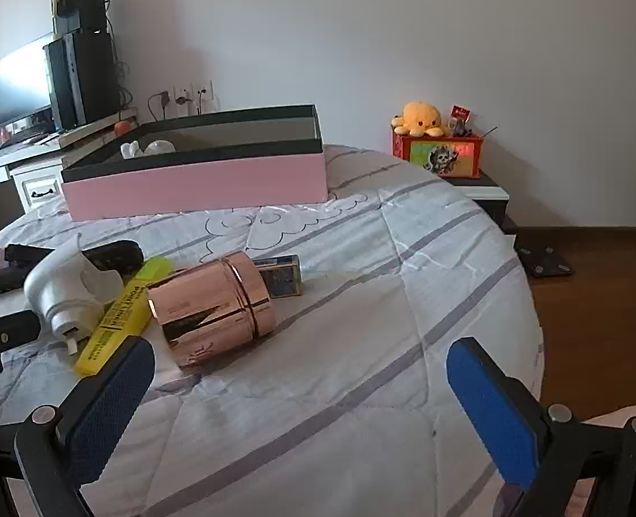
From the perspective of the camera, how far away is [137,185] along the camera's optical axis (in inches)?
11.86

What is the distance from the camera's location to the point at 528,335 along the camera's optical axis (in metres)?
0.164

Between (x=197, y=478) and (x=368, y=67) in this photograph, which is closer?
(x=197, y=478)

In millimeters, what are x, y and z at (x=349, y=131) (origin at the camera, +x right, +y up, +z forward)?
(130, 512, 1357)

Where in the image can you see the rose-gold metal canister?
(211, 309)

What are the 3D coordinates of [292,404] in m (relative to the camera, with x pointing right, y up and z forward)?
(-0.010, -0.061, 0.137)

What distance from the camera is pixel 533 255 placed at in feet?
4.729

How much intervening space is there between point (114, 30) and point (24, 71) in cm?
49.4

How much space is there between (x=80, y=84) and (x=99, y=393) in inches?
53.10

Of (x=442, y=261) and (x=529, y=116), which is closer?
(x=442, y=261)

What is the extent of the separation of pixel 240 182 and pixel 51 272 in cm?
18.7

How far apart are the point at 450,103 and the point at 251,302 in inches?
55.94

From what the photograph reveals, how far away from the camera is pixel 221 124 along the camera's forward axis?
488 mm

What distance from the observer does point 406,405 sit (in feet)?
0.437

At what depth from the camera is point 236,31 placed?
1140 millimetres

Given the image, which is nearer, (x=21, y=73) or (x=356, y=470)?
(x=356, y=470)

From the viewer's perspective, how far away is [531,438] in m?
0.059

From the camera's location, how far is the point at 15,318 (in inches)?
5.34
